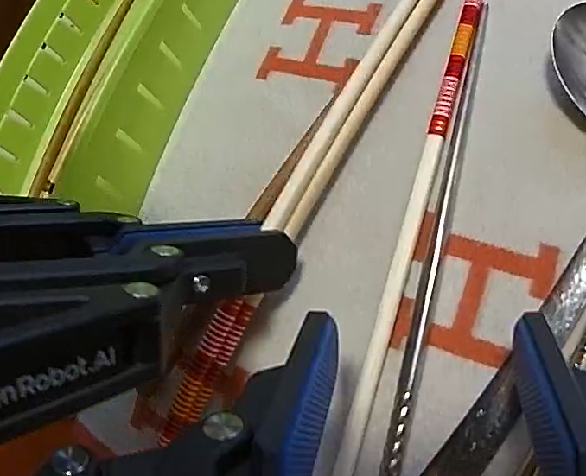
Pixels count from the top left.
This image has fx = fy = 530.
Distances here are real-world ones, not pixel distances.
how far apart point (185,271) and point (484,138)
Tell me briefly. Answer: About 0.102 meters, straight-line.
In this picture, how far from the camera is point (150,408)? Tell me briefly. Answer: Approximately 0.191 meters.
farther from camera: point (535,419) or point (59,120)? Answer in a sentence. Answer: Point (59,120) is deeper.
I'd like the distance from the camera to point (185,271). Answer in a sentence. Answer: That's 0.130 meters.
